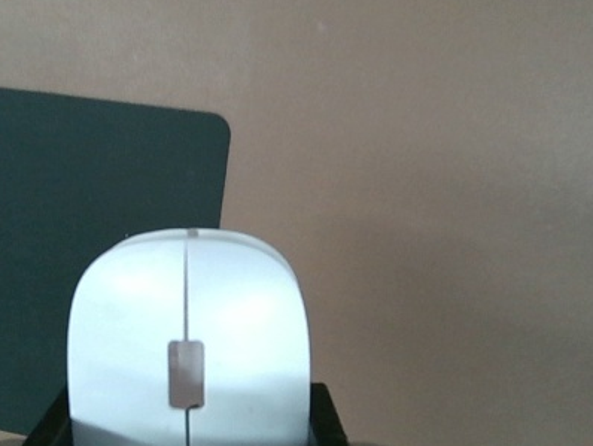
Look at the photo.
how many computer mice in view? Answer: There is one computer mouse in view.
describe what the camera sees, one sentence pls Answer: A white computer mouse is at the bottom of the frame, partly over a dark green rounded-corner mat on a plain brown surface.
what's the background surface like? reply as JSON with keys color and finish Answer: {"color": "brown", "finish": "smooth, slightly shiny"}
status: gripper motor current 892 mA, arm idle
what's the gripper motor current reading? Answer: The gripper motor current is 892 mA.
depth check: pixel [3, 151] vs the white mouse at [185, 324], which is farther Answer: pixel [3, 151]
